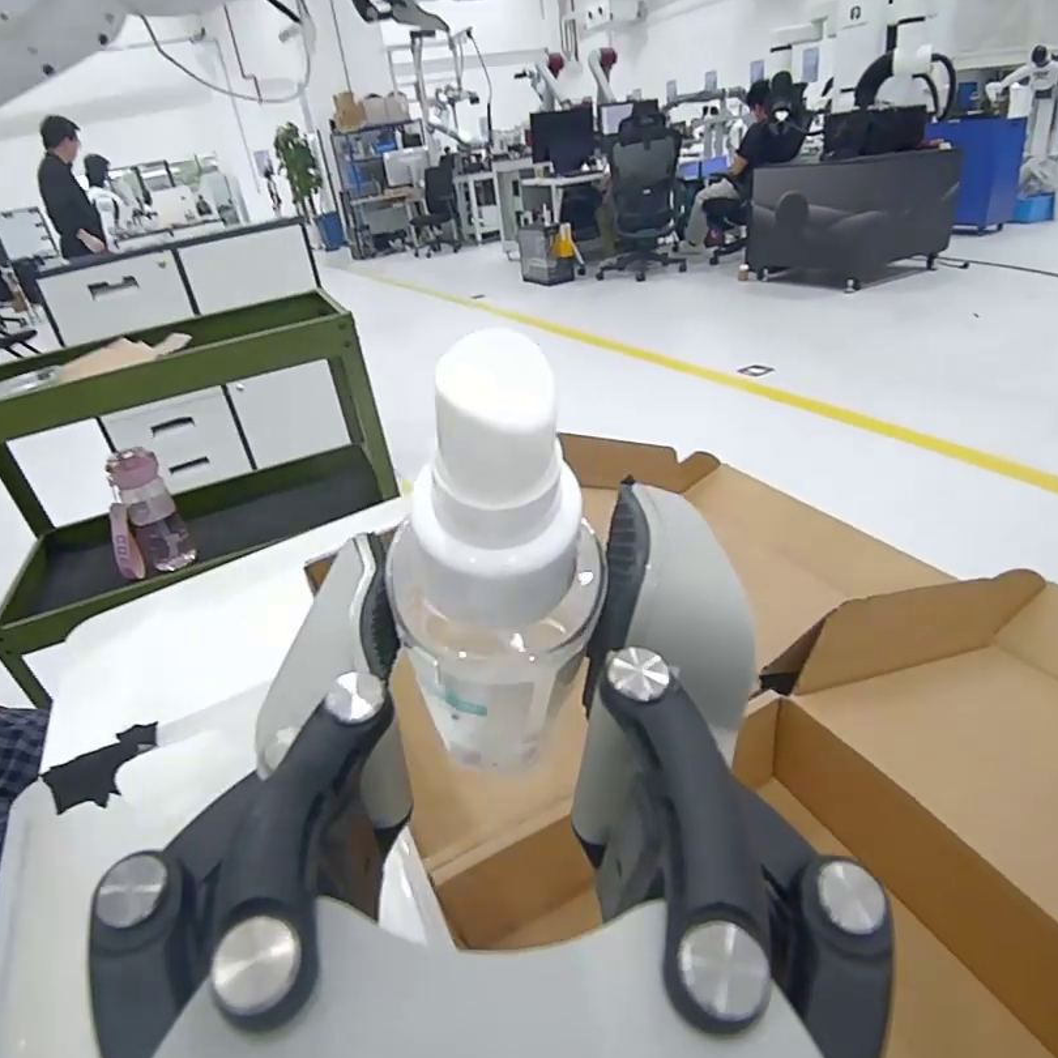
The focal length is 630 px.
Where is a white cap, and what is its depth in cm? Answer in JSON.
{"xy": [495, 507], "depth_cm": 8.7}
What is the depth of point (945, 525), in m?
1.482
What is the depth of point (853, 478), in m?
1.722
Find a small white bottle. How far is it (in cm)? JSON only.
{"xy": [495, 564], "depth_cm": 9.3}
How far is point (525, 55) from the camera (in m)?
6.072
